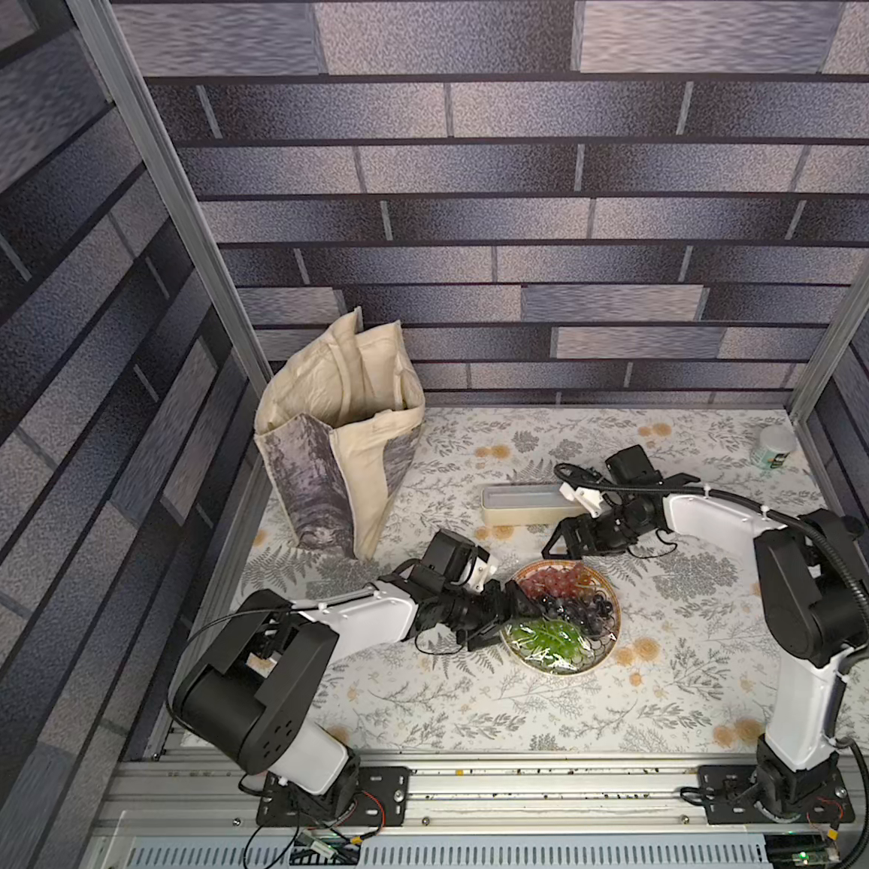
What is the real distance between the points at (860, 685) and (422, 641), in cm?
69.6
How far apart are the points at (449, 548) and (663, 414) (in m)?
0.689
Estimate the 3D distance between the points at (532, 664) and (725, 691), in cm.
30.5
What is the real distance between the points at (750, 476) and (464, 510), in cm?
58.7
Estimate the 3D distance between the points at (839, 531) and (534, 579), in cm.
50.0
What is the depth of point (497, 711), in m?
0.833
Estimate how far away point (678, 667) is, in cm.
87.3
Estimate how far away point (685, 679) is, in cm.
86.1
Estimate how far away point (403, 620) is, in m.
0.649
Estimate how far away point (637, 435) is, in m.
1.193
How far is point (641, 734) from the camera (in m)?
0.812
